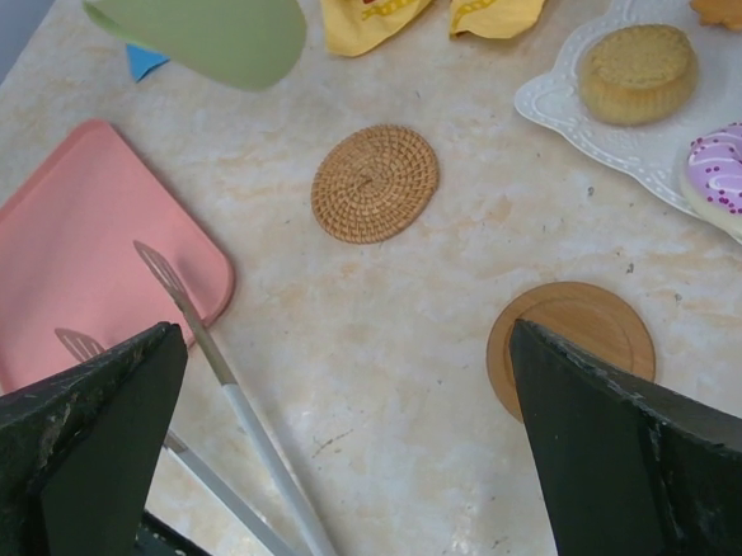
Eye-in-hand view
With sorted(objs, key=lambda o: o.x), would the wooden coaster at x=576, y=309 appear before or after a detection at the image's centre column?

after

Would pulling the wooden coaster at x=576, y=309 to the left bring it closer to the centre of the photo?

yes

